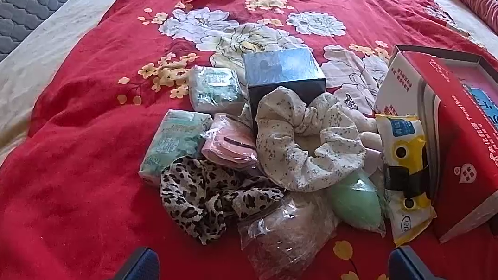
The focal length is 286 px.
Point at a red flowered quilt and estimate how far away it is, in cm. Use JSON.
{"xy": [61, 177], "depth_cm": 23.0}
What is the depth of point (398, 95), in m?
0.269
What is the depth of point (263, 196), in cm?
20.7
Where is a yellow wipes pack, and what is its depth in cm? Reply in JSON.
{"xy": [403, 177], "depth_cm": 21.0}
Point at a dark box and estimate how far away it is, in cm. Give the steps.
Position in the image: (283, 72)
Edges: (247, 88), (325, 78)
Size in pixels = sqrt((325 - 247)^2 + (88 - 78)^2) = 79 px
Real size: about 7.3 cm
Distance = focal length * real size / size in pixels = 286 * 7.3 / 79 = 26.4 cm
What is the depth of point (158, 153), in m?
0.242
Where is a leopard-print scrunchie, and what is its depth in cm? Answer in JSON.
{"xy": [209, 197], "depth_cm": 21.9}
